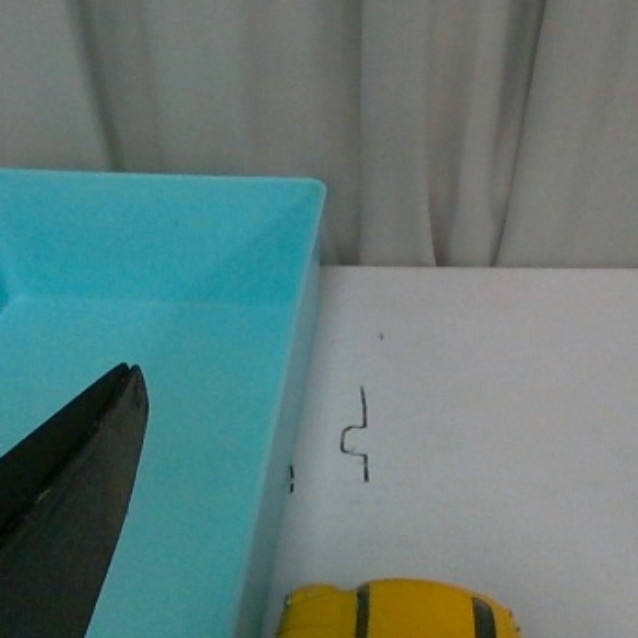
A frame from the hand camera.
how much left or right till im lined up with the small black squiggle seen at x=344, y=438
Left 2.0 cm.

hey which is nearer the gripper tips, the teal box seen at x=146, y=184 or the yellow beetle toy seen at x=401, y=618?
The yellow beetle toy.

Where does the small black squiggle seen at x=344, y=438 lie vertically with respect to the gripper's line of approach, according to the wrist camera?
Down 25.9 cm.

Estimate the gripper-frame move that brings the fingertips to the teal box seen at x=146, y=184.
Left 15.1 cm; down 15.3 cm; forward 35.1 cm.

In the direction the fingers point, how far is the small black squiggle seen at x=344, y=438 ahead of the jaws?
23.1 cm.

